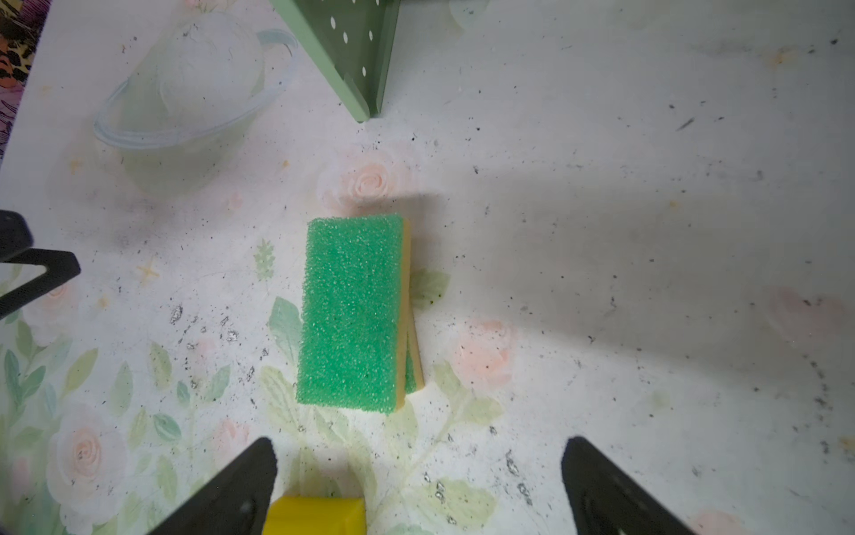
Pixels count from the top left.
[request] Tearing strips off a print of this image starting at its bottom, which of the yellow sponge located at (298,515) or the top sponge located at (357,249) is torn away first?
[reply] The yellow sponge.
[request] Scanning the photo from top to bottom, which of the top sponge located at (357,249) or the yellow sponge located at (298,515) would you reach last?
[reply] The yellow sponge.
